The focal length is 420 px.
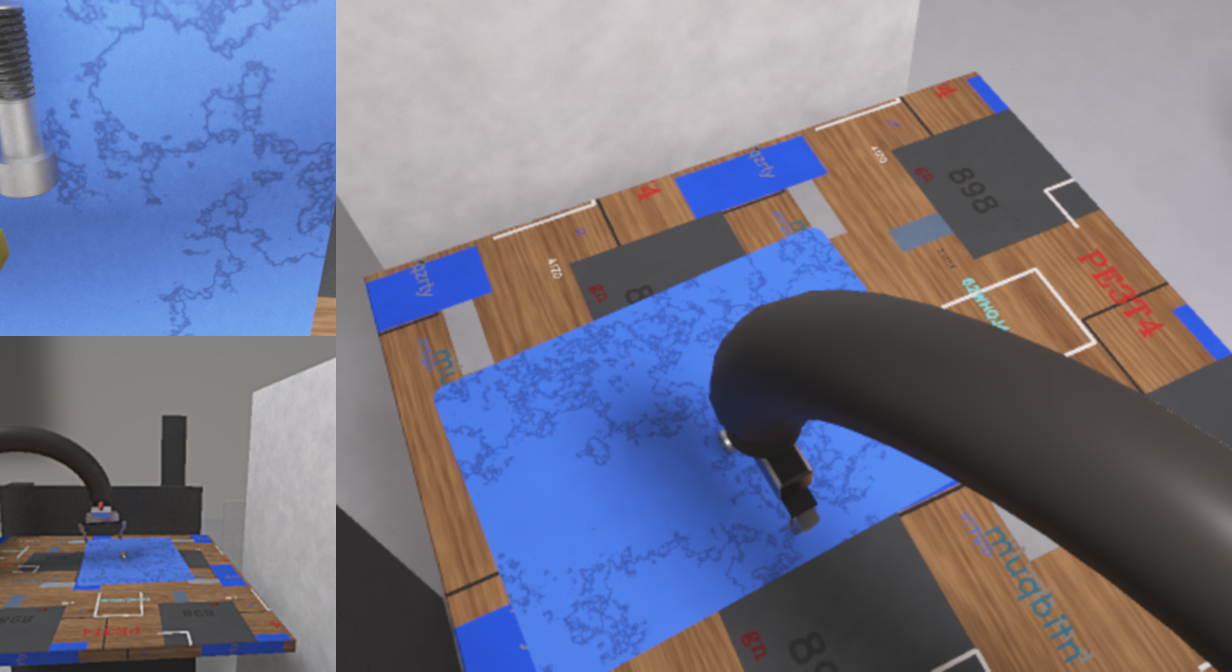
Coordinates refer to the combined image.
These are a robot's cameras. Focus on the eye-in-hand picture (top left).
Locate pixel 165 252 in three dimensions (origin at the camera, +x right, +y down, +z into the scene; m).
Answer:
(-0.001, 0.040, 0.202)

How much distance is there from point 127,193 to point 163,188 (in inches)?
0.64

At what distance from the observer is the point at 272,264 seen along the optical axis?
202 millimetres

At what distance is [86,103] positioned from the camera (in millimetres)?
169

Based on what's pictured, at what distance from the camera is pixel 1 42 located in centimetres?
14.2

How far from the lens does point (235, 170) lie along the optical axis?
180 millimetres

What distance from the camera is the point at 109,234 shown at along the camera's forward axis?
0.199 meters

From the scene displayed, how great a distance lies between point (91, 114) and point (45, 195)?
0.046 meters

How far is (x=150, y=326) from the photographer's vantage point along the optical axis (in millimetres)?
226

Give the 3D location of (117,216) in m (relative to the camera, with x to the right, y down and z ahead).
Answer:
(-0.023, 0.022, 0.194)

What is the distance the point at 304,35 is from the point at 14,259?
16.6cm

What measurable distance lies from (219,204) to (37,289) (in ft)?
0.343

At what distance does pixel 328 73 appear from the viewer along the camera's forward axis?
0.158 meters

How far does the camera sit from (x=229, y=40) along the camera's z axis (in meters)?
0.155

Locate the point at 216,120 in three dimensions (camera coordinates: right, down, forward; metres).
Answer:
(0.020, -0.019, 0.169)

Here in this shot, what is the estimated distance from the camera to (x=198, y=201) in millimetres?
188

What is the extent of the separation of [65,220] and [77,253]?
0.019 metres

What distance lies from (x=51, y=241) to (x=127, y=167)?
0.056m
